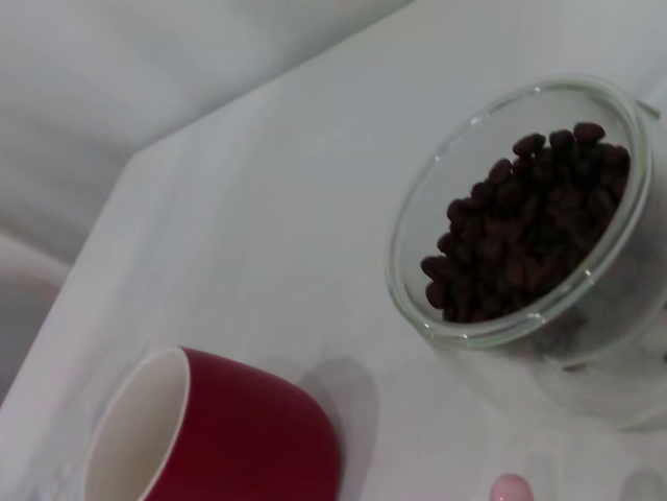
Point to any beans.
(526,223)
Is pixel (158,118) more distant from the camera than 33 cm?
Yes.
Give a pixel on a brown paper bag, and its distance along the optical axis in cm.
I can't find the brown paper bag in this picture.
